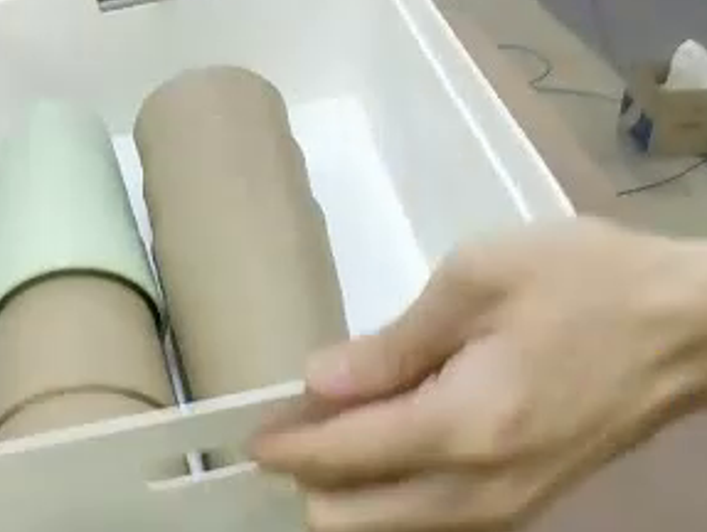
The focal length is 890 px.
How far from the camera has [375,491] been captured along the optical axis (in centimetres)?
26.1

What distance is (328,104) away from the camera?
1.913 ft

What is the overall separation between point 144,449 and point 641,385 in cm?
15.7

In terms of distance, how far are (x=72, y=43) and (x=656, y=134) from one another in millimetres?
2201

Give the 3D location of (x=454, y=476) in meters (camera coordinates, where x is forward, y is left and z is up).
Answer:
(0.252, -0.030, -0.061)

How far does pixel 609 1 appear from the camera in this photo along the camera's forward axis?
334.3 centimetres

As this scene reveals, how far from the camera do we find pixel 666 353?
256 millimetres

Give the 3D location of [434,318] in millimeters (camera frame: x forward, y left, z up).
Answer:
(260, -24, -15)

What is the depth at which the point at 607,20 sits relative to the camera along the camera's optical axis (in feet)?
10.496

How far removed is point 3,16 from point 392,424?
0.391 m

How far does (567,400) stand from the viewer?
0.819 feet

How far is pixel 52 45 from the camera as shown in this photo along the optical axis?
1.710 feet

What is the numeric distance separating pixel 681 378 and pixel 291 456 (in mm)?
123

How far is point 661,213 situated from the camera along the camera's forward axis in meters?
2.309

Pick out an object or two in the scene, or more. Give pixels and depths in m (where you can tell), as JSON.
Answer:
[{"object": "green cup", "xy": [60, 227]}, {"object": "basket", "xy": [92, 508], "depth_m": 0.287}]

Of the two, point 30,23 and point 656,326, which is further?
point 30,23
